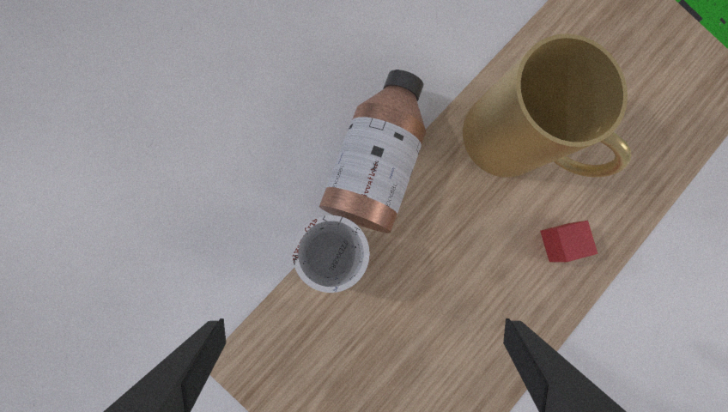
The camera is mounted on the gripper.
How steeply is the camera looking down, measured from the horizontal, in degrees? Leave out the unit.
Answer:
81
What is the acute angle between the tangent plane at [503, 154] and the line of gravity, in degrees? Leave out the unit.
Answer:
0
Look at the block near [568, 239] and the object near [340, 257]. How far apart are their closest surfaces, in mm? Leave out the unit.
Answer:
159
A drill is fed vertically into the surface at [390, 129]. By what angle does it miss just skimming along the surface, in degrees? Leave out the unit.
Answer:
90
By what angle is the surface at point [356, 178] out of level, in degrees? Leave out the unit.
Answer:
20
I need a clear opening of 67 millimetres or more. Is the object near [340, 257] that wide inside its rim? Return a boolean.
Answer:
false
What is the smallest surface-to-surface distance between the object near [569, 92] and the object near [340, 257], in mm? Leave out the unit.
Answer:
123
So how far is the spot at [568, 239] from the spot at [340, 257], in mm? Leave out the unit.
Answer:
185
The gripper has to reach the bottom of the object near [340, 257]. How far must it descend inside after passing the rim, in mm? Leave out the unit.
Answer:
62
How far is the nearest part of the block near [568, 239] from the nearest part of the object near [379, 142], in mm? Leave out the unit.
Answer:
126
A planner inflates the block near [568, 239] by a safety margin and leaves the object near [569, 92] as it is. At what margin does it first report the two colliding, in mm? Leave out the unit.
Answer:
35
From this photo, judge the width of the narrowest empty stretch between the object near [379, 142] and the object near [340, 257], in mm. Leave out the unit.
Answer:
6
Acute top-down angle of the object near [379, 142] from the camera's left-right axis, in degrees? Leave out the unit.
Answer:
70
